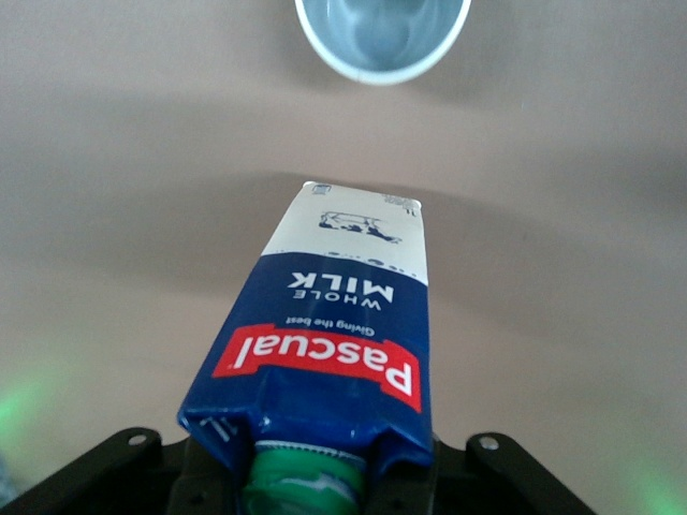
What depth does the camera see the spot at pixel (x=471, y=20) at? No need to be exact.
Around 0.27 m.
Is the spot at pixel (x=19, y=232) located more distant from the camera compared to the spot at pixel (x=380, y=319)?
Yes.
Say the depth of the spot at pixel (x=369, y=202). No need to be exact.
Around 0.21 m.
